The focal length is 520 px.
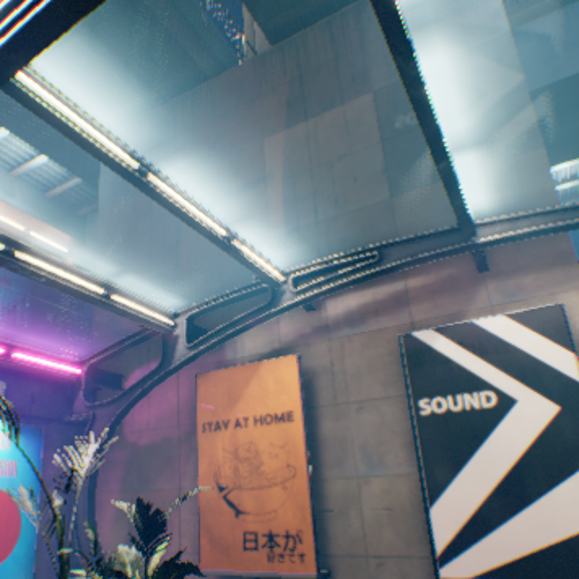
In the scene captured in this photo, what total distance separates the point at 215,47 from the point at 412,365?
13123 mm

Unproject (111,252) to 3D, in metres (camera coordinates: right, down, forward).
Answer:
(-5.74, -1.15, 16.05)

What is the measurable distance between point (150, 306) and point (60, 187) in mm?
12018

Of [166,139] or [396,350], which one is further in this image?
[166,139]

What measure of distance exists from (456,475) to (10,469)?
9.54m

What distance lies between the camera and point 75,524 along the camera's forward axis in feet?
37.1

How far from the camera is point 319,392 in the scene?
11.6m

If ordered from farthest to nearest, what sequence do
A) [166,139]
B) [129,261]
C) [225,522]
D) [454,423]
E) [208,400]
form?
[166,139] > [129,261] > [208,400] > [225,522] > [454,423]

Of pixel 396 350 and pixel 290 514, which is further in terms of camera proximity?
pixel 396 350

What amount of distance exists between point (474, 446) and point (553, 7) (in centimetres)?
1298

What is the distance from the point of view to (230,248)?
9163 millimetres

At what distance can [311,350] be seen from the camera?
12070mm

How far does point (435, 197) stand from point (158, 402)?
8.33m

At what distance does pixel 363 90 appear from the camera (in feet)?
45.5

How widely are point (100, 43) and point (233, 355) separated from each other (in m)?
10.1

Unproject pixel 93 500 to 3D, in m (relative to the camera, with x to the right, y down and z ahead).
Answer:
(-4.71, 5.06, 11.53)

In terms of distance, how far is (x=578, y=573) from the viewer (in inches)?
322

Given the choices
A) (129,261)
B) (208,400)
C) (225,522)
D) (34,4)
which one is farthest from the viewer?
(129,261)

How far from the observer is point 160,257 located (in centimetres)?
1505

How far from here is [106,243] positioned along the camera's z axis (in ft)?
53.4

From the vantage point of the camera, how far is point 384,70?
45.2 feet

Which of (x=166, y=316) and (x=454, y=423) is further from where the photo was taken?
(x=166, y=316)

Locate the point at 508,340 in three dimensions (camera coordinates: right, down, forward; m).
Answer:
(3.67, 0.94, 9.67)
